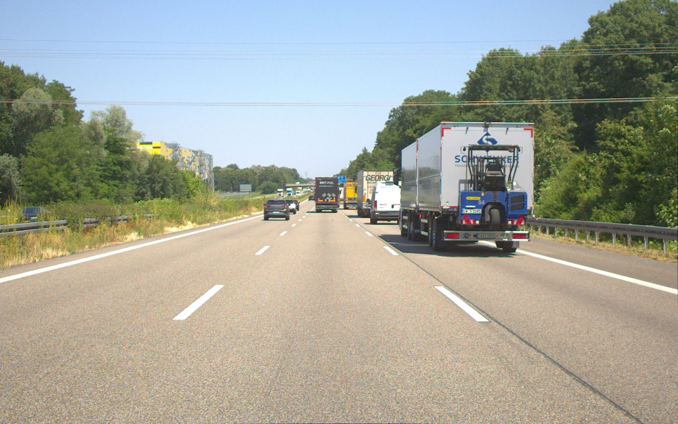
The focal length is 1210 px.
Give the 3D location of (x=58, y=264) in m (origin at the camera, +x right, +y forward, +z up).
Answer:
(-6.13, 26.63, -1.24)

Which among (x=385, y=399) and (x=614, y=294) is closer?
(x=385, y=399)

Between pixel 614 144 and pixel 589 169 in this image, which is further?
pixel 589 169

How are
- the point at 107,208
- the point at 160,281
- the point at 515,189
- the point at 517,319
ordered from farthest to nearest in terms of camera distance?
1. the point at 107,208
2. the point at 515,189
3. the point at 160,281
4. the point at 517,319

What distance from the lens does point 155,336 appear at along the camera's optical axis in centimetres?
1312

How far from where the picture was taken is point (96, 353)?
11.7m

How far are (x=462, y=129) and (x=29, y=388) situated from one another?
2317cm

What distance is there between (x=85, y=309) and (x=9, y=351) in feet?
14.4

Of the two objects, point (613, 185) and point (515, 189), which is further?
point (613, 185)

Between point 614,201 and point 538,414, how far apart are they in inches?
1797

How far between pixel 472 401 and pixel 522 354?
2.84 m

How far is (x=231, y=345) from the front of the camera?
40.7ft

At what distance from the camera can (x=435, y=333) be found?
536 inches

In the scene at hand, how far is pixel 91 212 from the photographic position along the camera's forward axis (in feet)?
133

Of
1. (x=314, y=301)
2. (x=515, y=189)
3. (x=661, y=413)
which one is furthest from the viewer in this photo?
(x=515, y=189)

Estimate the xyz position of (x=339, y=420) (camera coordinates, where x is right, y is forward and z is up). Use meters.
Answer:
(0.02, 8.28, -1.44)

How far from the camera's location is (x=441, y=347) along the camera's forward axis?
12434mm

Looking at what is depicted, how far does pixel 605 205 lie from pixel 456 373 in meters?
46.2

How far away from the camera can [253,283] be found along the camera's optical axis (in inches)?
828

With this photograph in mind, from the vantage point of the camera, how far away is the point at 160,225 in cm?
5092

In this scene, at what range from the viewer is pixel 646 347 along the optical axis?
12.5 metres

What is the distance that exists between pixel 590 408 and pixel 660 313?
776 centimetres

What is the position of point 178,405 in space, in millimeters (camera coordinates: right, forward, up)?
(-1160, 8875, -1443)
